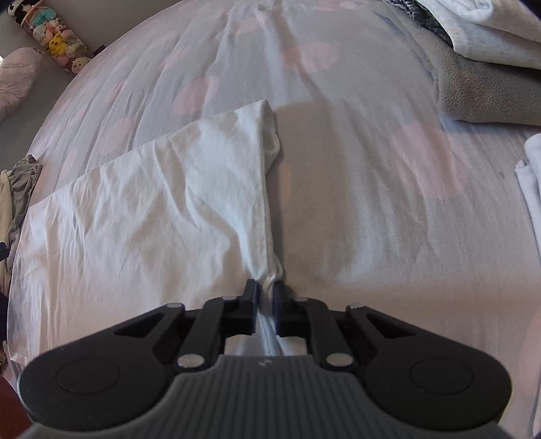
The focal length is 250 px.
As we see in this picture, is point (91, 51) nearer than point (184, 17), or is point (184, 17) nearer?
point (184, 17)

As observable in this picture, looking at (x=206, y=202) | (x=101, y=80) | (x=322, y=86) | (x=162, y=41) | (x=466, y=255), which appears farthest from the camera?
(x=101, y=80)

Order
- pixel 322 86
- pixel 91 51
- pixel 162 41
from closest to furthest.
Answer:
pixel 322 86 → pixel 162 41 → pixel 91 51

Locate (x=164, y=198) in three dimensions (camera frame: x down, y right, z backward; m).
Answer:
(-0.026, -0.090, -0.212)

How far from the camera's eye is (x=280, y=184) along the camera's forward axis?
18.7 cm

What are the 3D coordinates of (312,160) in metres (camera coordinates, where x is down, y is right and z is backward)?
(-0.051, 0.035, -0.186)

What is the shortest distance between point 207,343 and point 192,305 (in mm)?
99

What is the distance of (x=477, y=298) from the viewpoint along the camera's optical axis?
113 mm

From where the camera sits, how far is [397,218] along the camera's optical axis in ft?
0.494

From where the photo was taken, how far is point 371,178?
0.166 m

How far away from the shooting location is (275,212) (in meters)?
0.181

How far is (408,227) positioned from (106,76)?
72.2cm

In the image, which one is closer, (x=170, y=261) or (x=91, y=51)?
(x=170, y=261)

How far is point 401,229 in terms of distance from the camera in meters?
0.147

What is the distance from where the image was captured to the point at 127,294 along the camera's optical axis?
0.622ft

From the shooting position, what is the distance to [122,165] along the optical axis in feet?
0.847

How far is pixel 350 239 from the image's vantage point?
156 millimetres

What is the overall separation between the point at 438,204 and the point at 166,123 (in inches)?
11.38

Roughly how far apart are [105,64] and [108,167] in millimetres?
609

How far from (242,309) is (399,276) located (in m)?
0.099

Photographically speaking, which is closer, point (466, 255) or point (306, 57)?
point (466, 255)

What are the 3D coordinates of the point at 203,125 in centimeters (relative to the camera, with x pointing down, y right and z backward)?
(-9.8, -6.0, -22.6)

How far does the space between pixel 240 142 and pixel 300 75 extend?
0.376ft
